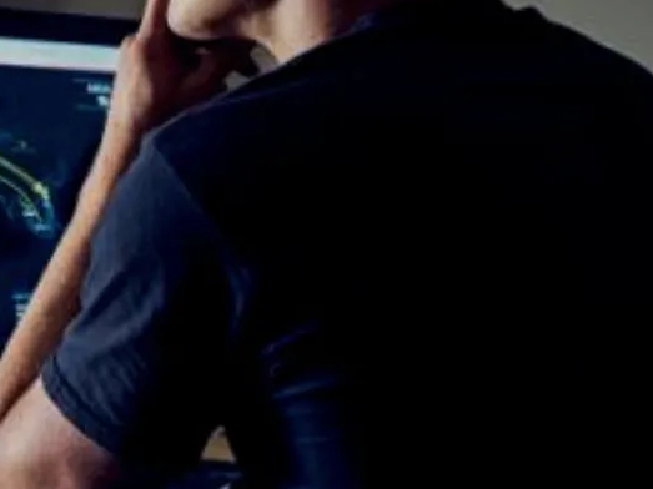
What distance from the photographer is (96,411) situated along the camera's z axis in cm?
109

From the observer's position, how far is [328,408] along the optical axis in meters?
1.07

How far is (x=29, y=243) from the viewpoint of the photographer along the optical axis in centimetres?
174

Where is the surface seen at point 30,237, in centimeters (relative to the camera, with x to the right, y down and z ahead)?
(-28, -1, 174)

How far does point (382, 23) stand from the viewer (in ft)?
3.83

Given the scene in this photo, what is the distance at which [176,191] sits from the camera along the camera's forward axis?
41.4 inches

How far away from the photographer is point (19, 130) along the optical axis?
5.71ft

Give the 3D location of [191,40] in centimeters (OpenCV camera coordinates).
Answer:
(-10, -15, 137)

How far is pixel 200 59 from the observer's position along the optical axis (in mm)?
1388

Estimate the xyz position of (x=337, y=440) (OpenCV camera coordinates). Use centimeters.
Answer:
(1, 11, 107)

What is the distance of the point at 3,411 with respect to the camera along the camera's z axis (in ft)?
3.99

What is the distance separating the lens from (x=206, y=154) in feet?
3.45
